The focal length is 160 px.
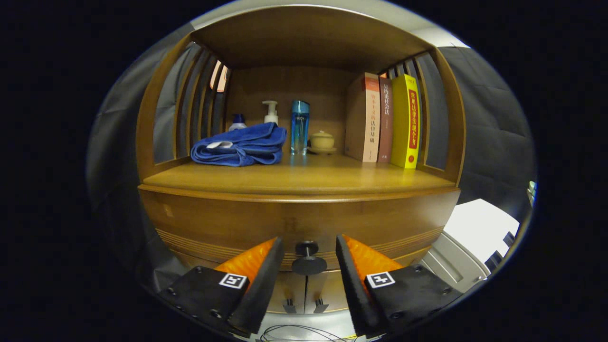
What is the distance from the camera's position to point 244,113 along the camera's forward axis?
0.461 metres

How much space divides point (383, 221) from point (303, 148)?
35.0 cm

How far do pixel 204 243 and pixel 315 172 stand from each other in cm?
21.0

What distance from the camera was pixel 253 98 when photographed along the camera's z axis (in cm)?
44.8

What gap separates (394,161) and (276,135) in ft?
0.984

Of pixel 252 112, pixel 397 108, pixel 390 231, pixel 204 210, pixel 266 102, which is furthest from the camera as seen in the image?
pixel 252 112

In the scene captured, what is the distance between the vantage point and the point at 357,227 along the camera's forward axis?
0.567 ft

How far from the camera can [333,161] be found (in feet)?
1.171

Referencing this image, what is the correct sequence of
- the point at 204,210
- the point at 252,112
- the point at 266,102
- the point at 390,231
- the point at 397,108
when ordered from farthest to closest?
the point at 252,112 > the point at 266,102 > the point at 397,108 > the point at 390,231 > the point at 204,210

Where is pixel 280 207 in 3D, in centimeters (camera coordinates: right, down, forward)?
(-2.9, 3.6, 15.6)

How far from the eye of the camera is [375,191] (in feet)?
0.581

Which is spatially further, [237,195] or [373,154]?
[373,154]

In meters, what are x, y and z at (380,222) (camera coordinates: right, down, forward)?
(0.091, 0.065, 0.175)

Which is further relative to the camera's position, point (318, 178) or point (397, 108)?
point (397, 108)

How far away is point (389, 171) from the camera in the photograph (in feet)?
0.903

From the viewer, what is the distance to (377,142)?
0.358m

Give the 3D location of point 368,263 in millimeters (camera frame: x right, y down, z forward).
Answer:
(44, 71, 90)

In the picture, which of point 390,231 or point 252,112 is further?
point 252,112

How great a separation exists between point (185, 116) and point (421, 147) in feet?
1.847

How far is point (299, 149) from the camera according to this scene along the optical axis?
1.519 feet

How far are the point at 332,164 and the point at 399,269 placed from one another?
10.66 inches

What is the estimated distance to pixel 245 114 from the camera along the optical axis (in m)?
0.463

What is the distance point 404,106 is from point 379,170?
0.208m
